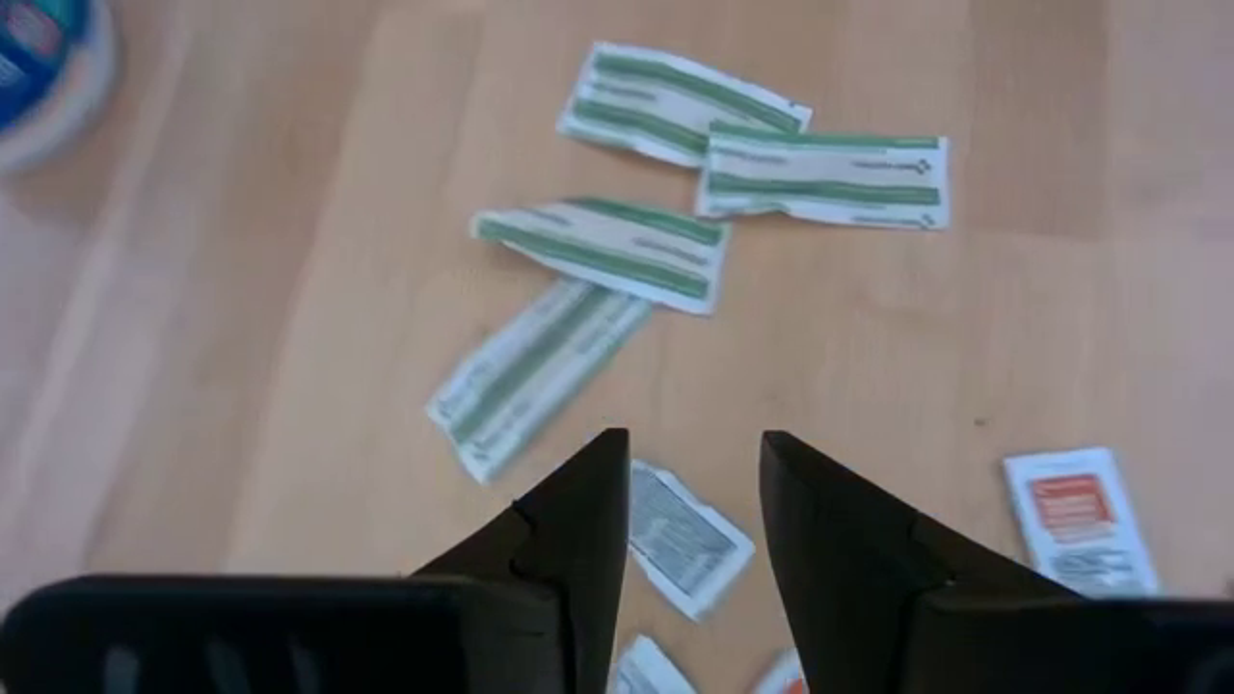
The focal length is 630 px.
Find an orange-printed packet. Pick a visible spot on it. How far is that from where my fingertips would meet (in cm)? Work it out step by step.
Where the fingertips would meet: pixel (680, 460), depth ≈ 11.0 cm
Orange-printed packet: pixel (1069, 498), depth ≈ 18.8 cm
Forward = object depth - fingertip depth = 18.8 - 11.0 = 7.8 cm
Right of the fingertips ≈ 12.6 cm
Down from the fingertips ≈ 2.6 cm
Distance = sqrt(forward^2 + right^2 + down^2) = sqrt(7.8^2 + 12.6^2 + 2.6^2) = 15.0 cm
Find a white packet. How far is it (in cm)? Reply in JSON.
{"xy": [648, 97], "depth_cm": 23.1}
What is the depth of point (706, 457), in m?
0.202
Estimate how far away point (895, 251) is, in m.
0.212
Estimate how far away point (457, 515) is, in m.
0.205
